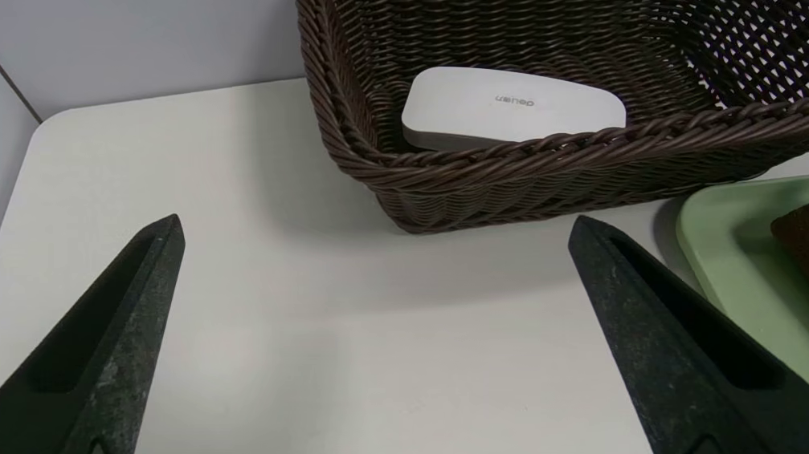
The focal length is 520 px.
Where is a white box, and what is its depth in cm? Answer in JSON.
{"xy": [512, 108], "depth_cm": 30.5}
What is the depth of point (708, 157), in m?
0.260
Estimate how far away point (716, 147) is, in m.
0.217
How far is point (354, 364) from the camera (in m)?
0.277
